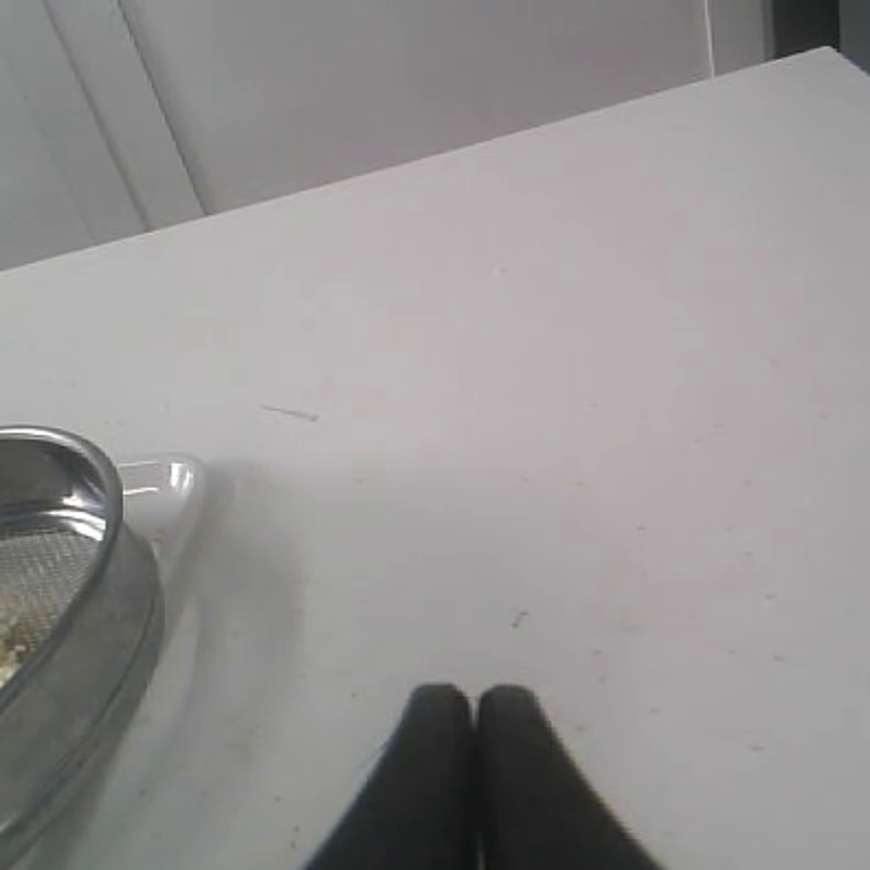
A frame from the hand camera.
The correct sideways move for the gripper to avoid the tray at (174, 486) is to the right.
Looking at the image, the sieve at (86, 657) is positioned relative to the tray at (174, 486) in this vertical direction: down.
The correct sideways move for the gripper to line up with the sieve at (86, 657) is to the left.
